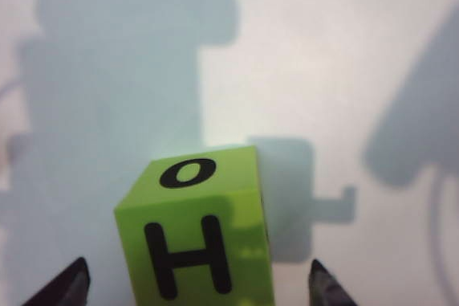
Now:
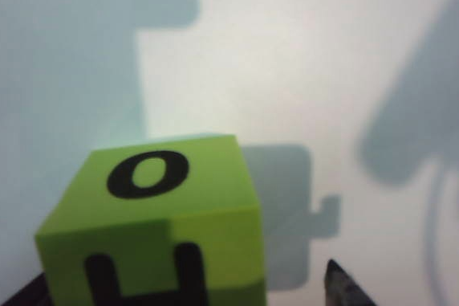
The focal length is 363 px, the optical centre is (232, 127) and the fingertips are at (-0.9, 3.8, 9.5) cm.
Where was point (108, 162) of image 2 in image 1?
[162, 167]
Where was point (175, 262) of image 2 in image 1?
[202, 228]
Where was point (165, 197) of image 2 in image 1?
[197, 187]
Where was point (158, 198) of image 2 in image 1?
[192, 187]
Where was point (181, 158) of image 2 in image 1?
[211, 162]
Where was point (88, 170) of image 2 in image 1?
[148, 172]
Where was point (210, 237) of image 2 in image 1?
[226, 211]
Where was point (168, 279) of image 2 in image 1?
[198, 240]
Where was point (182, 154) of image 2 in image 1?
[212, 160]
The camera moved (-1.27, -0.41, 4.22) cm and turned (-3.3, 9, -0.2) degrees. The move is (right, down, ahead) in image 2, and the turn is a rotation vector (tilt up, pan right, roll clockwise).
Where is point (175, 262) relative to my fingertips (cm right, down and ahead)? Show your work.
In image 1: (202, 228)
Lens distortion: small
With the camera's turn undone = (202, 228) rotated by (3.3, -9, 0.2) degrees = (144, 208)
Disparity in y = 208 − 262 = -54 px
Pixels from centre = 208 − 127 = 81 px
Depth = (focal length × move down − pixels from centre × move ahead) / disparity = (363 × (-0.41) − 81 × 4.22) / (-54) = (-148.83 − 341.82) / (-54) = -490.65 / (-54) = 9.1 cm
Right of the camera = (x − centre x) × depth / focal length = (175 − 232) × 9.1 / 363 = -1.4 cm
Down from the camera = (y − centre y) × depth / focal length = (262 − 127) × 9.1 / 363 = 3.4 cm
Offset = (right, down, depth) − fingertips = (-1.4, 3.4, 9.1) − (-0.9, 3.8, 9.5) = (-0.5, -0.4, -0.4) cm
Between the fingers? yes
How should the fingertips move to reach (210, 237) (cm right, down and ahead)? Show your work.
In image 1: (226, 211)
Lens distortion: small
With the camera's turn undone = (226, 211) rotated by (3.3, -9, 0.2) degrees = (168, 190)
Disparity in y = 190 − 237 = -47 px
Pixels from centre = 190 − 127 = 63 px
Depth = (focal length × move down − pixels from centre × move ahead) / disparity = (363 × (-0.41) − 63 × 4.22) / (-47) = (-148.83 − 265.86) / (-47) = -414.69 / (-47) = 8.8 cm
Right of the camera = (x − centre x) × depth / focal length = (210 − 232) × 8.8 / 363 = -0.5 cm
Down from the camera = (y − centre y) × depth / focal length = (237 − 127) × 8.8 / 363 = 2.7 cm
Offset = (right, down, depth) − fingertips = (-0.5, 2.7, 8.8) − (-0.9, 3.8, 9.5) = (0.4, -1.1, -0.7) cm
Between the fingers? maybe
